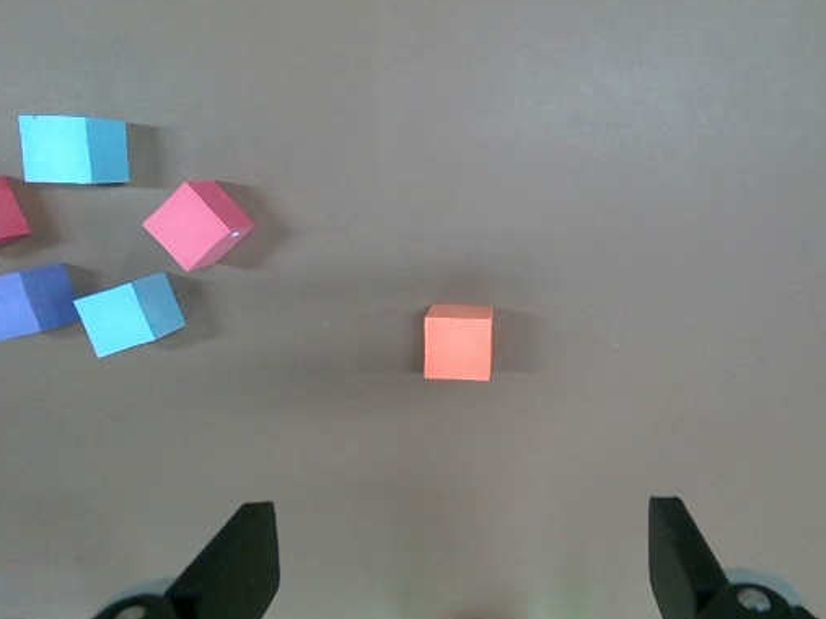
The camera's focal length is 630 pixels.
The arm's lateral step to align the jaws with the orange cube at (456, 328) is 3.0 centimetres to the left.
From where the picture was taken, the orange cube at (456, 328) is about 58.7 centimetres away.
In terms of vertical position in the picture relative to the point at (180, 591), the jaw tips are further up.
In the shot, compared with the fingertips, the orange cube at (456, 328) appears higher.
